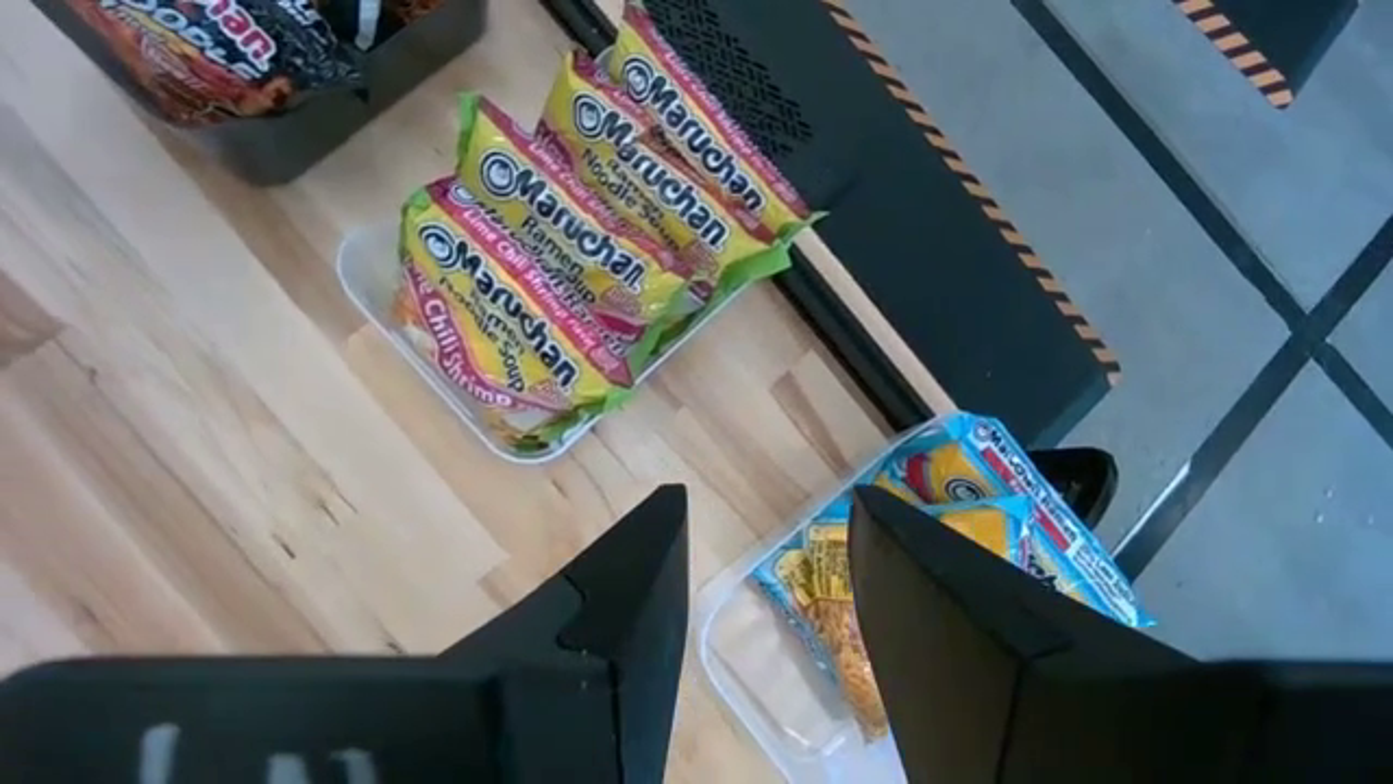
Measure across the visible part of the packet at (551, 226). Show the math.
True span ~ 12.6 cm
Opposite edges: (459, 150), (665, 321)
Apparent span = sqrt((665 - 459)**2 + (321 - 150)**2) = 268 px
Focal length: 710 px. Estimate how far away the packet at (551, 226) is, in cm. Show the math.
Depth = focal length * true span / apparent span = 710 * 12.6 / 268 = 33.4 cm
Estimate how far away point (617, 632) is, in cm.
6.2
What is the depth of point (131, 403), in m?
0.356
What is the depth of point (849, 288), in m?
0.448
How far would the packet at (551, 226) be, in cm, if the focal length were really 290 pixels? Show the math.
Depth = focal length * true span / apparent span = 290 * 12.6 / 268 = 13.6 cm
